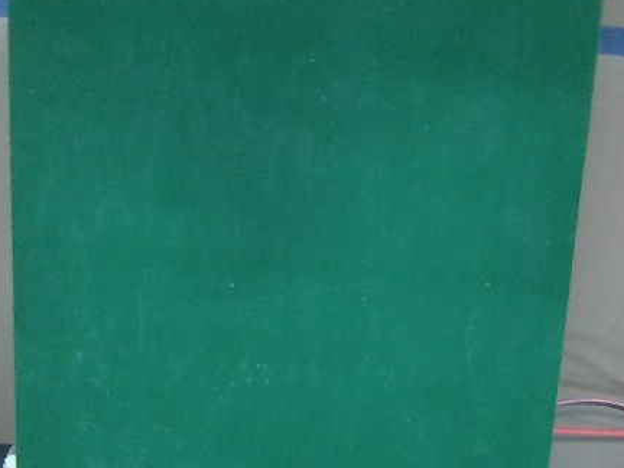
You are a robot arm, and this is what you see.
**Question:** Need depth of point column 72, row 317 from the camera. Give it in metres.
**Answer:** 0.175

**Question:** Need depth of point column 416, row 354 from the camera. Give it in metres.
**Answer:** 0.184

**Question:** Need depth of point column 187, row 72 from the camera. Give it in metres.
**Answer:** 0.169

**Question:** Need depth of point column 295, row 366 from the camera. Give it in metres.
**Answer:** 0.182

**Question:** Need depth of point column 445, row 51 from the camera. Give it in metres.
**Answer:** 0.173

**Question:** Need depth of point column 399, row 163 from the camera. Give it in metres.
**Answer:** 0.177

